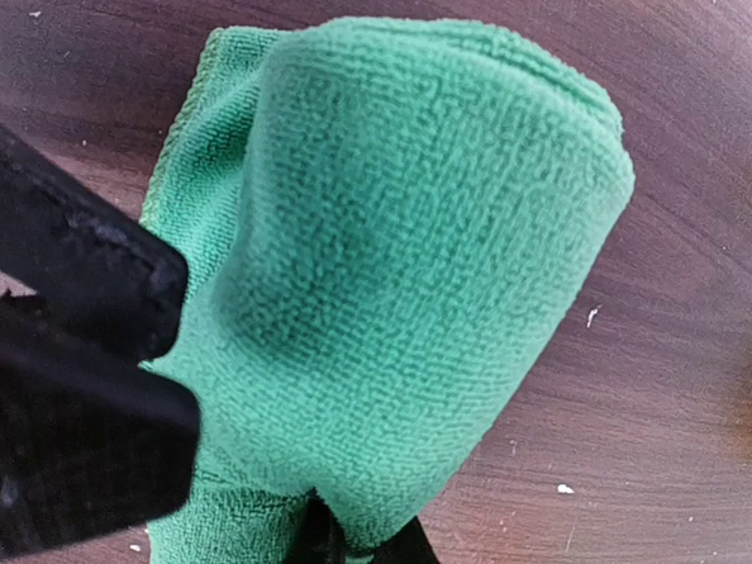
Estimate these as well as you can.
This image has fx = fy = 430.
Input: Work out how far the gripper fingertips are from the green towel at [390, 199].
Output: Around 7.5 cm.
